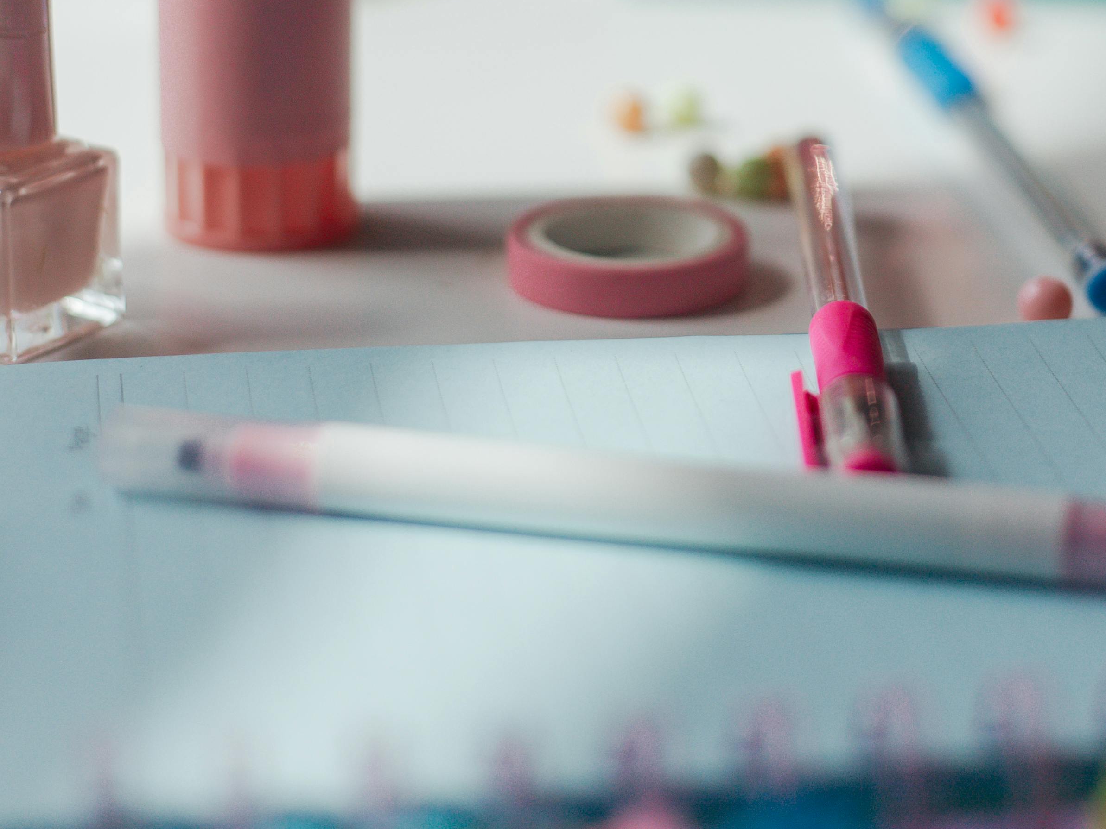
Between the clear plastic pen at pixel (x=841, y=326) and the blue ballpoint pen at pixel (x=1009, y=160), the one more in the foreground is the clear plastic pen.
Between the point at (x=115, y=594) and the pink washi tape roll at pixel (x=628, y=257), the one more in the foreground is the point at (x=115, y=594).
Between the point at (x=247, y=262) and the point at (x=455, y=695), the one more in the foreground is the point at (x=455, y=695).
Relative to the camera, the point at (x=313, y=20) sits at a depth of 51.3 cm.
Taking depth into account, the pink washi tape roll at pixel (x=628, y=257) and the clear plastic pen at pixel (x=841, y=326) are 6.1 cm apart.
Measured in 3D, the distance from the point at (x=247, y=262) to the blue ballpoint pen at pixel (x=1009, y=160) is 11.2 cm.
